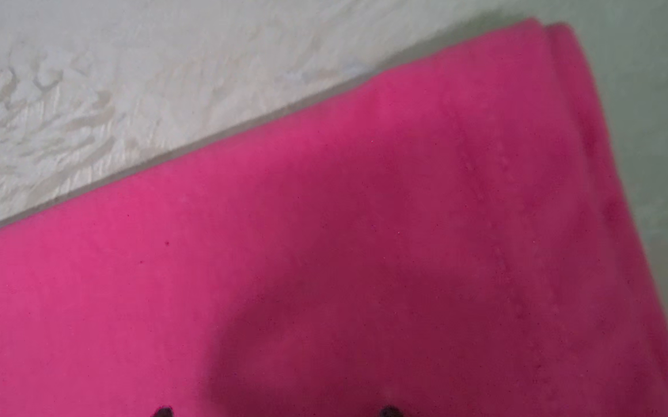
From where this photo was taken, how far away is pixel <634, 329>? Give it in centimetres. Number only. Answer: 9.5
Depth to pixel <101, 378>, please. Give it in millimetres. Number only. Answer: 110
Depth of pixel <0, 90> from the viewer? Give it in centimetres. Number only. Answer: 13.0
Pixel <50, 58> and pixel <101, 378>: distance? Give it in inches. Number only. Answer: 4.2
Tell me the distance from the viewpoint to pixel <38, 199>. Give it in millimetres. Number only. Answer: 123
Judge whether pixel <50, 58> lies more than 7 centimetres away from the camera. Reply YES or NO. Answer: YES
